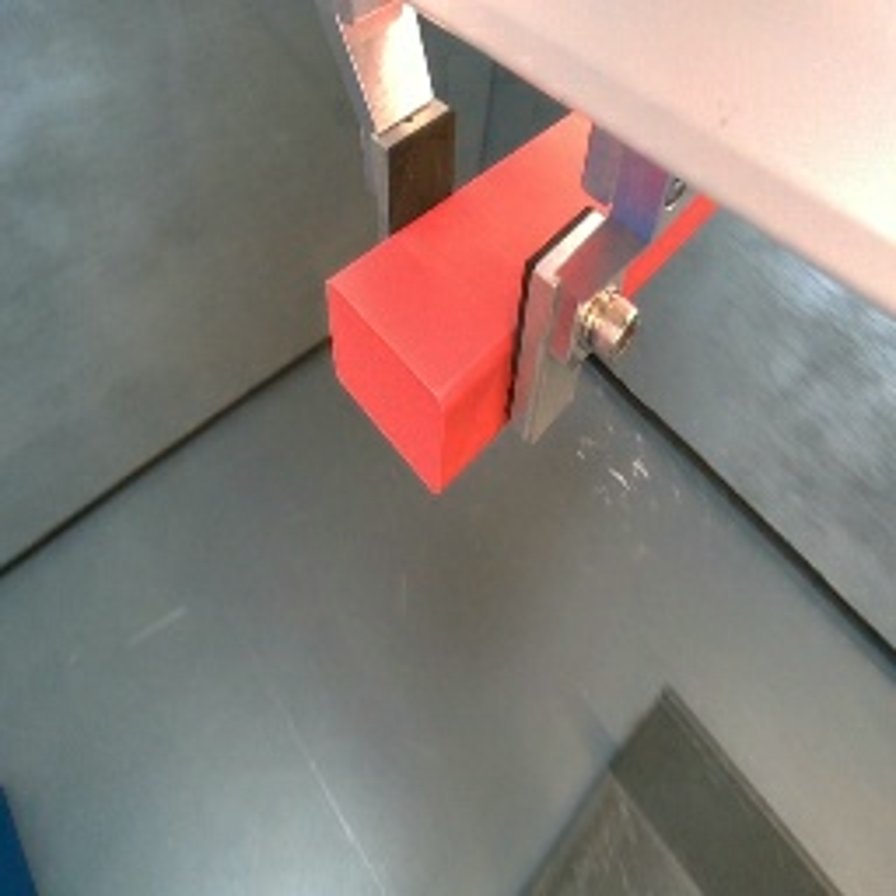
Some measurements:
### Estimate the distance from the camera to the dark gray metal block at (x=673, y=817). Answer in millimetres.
234 mm.

